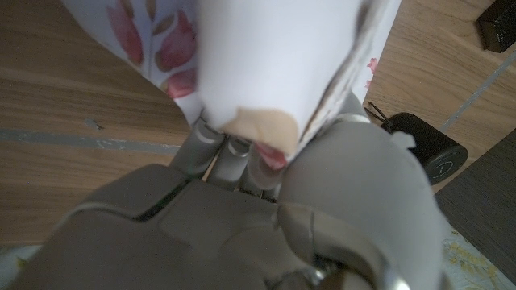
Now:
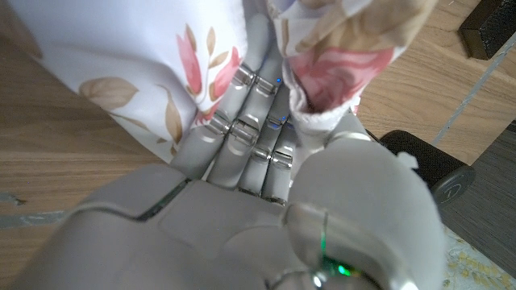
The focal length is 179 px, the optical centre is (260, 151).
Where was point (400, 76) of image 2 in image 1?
[414, 60]
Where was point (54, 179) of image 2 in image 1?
[124, 113]
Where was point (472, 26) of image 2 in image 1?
[489, 18]
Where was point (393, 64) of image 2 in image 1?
[408, 48]
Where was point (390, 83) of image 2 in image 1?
[404, 66]
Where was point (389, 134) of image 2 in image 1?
[397, 115]
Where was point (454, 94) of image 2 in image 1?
[466, 85]
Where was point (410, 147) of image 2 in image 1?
[414, 127]
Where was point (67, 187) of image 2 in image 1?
[132, 121]
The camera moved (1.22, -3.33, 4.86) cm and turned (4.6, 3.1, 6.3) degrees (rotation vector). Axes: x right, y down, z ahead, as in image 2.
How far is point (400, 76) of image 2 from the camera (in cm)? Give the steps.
Same point in image 1: (414, 60)
Lens distortion: small, but non-square pixels can throw off triangulation
Depth ~ 24.3 cm
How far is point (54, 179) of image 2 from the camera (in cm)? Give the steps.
Same point in image 1: (124, 113)
Lens distortion: small
Corrected for the turn = (124, 113) rotated by (-4.6, -3.1, -6.3) degrees = (107, 143)
Parallax in x = 107 - 54 = 53 px
Pixels from centre = 107 - 260 = -153 px
Depth = (focal length * move right - pixels from centre * move ahead) / parallax = (179 * 1.22 - (-153) * 4.86) / 53 = (218.38 - (-743.58)) / 53 = 961.96 / 53 = 18.2 cm
